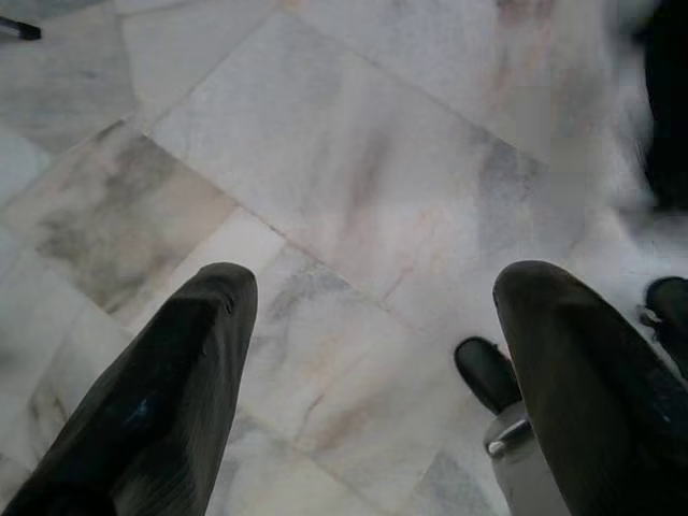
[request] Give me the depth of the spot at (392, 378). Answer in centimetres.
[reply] 66.0 cm.
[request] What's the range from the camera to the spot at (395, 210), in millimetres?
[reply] 679 mm.
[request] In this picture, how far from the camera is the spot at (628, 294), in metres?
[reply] 0.618 m.
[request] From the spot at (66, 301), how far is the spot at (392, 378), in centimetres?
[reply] 60.6 cm.
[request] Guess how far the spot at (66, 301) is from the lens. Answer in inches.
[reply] 31.1 in.
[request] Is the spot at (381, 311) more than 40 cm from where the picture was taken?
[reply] Yes.
